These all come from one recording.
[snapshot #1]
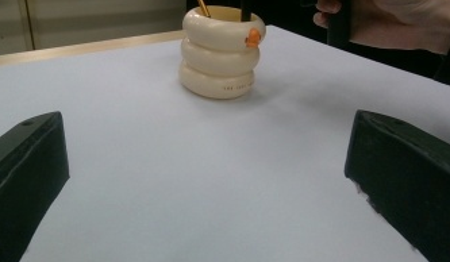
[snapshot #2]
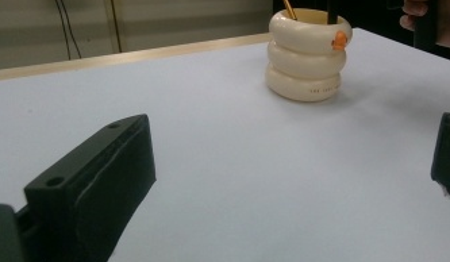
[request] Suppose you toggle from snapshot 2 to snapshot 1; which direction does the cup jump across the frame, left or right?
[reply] Left
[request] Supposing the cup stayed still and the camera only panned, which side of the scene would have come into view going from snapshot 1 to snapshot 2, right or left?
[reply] Left
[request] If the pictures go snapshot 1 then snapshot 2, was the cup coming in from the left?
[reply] Yes
